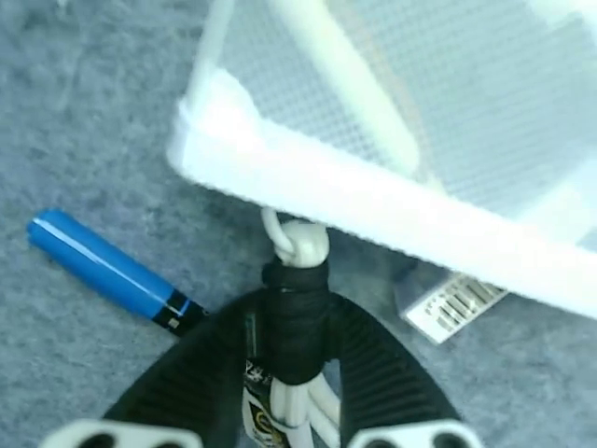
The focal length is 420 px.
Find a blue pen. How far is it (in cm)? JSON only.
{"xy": [103, 266], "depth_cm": 11.4}
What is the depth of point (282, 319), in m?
0.10
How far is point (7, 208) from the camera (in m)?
0.12
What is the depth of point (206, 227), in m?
0.12
